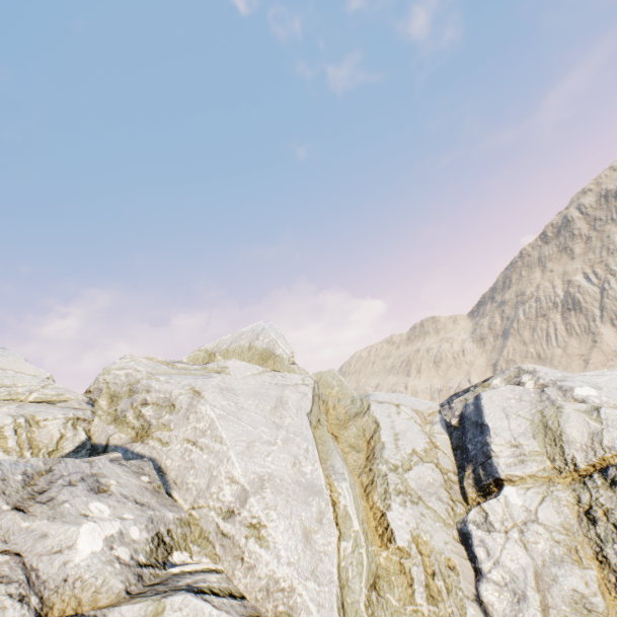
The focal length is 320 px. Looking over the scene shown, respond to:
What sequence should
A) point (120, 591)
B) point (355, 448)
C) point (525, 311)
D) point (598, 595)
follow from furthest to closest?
point (525, 311)
point (355, 448)
point (598, 595)
point (120, 591)

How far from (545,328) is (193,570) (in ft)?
249

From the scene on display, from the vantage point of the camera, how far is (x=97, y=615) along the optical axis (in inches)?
181

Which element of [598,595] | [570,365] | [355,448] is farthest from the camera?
[570,365]

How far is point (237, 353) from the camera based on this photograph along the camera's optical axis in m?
12.8

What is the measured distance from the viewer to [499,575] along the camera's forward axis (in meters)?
6.76

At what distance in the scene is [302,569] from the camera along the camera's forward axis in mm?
5688

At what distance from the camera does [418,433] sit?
11.1 meters

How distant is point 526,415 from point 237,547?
8595 millimetres

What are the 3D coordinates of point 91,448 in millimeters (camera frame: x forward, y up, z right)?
(8817, -3859, -5945)

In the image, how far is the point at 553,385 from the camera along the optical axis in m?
10.1

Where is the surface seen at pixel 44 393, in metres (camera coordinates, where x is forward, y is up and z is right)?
(9.98, -2.67, -8.19)

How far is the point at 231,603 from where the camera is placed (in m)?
5.22

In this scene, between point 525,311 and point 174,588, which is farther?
point 525,311

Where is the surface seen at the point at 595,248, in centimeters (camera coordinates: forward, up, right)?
(6800, 1226, 5982)

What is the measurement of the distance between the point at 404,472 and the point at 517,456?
2998mm

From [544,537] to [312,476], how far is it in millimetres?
5194

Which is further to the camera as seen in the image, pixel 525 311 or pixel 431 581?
pixel 525 311

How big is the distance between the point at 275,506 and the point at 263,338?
725 centimetres

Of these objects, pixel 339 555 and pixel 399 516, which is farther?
pixel 399 516

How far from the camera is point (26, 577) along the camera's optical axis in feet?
15.8

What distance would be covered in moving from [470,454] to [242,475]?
7239 millimetres

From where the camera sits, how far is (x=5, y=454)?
7.53 m
